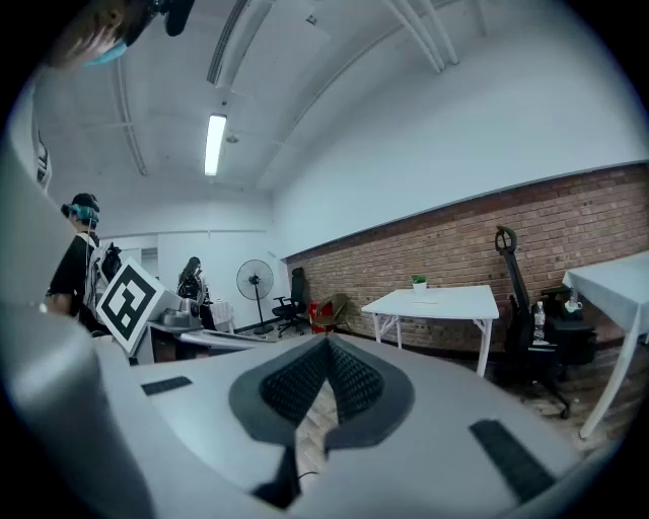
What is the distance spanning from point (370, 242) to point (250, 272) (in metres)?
2.416

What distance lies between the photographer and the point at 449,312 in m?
0.626

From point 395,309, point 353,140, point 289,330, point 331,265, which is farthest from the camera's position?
point 289,330

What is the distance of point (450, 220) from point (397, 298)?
0.850 m

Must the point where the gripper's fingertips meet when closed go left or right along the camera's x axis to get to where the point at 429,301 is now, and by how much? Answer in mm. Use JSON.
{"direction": "right", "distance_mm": 678}

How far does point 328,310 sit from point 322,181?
6.479 feet

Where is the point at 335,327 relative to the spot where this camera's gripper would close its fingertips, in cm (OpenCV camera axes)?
(15.4, 107.7, 223.9)

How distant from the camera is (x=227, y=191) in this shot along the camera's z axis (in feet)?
9.952

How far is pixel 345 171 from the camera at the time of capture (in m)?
1.828

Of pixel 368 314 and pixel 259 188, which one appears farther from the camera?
pixel 259 188

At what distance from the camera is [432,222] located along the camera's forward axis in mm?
1252

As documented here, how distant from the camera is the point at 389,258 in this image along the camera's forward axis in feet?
5.323

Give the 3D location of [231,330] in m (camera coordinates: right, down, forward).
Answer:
(-1.652, 1.282, 2.299)

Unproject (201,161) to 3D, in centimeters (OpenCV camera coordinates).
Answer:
(-241.2, -186.5, 219.3)

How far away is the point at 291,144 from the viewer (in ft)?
7.368

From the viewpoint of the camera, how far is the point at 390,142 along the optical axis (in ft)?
4.329

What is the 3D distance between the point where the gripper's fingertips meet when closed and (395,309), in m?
0.941

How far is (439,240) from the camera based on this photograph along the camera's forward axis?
47.93 inches

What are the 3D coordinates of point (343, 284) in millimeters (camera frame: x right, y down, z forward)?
(251, 385, 2203)

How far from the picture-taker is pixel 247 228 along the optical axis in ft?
10.657

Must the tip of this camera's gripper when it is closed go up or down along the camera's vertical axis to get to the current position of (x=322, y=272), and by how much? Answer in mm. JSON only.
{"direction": "down", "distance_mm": 185}

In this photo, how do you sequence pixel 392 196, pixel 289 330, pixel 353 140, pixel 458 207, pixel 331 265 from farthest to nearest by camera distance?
pixel 289 330, pixel 331 265, pixel 353 140, pixel 392 196, pixel 458 207

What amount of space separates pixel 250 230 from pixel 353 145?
273.2 centimetres

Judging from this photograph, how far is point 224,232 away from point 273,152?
6.278ft

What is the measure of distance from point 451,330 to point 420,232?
39.55 inches

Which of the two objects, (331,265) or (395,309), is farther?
(331,265)
